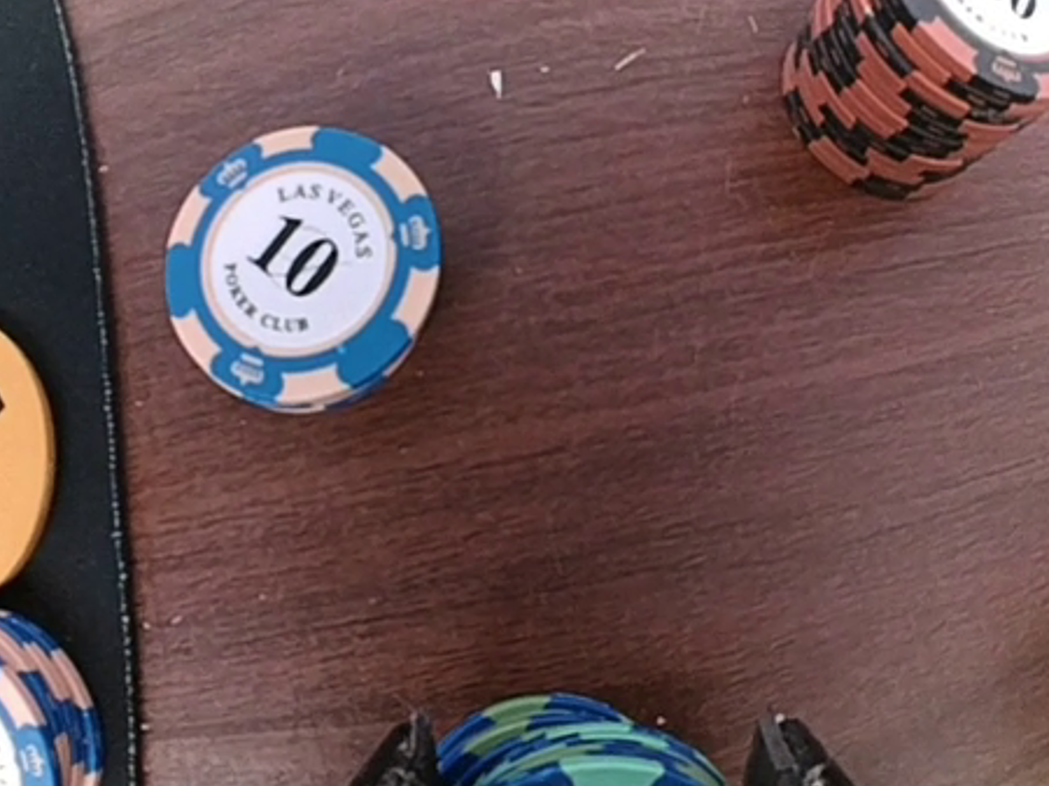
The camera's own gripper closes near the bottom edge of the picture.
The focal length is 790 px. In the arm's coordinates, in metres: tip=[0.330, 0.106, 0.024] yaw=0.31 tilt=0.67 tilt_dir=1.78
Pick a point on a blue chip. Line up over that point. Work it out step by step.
Blue chip: pixel (304, 250)
Going straight down, the gripper lands at: (599, 760)
Error right in the image ≈ -0.041 m
Error up in the image ≈ 0.067 m
Image right, in the arm's axes = (cos(yaw), sin(yaw)) = (cos(0.31), sin(0.31)) = (0.952, 0.305)
Image up, in the arm's axes = (-sin(yaw), cos(yaw)) = (-0.305, 0.952)
Move = error right × image right + error up × image up = -0.041 × (0.952, 0.305) + 0.067 × (-0.305, 0.952) = (-0.059, 0.051) m
Target = tip + move = (0.330, 0.106) + (-0.059, 0.051) = (0.271, 0.157) m
Distance to move = √((-0.059)² + 0.051²) = 0.078 m
Lined up to begin with (within 0.02 m)? 0.078 ≥ 0.02, so no
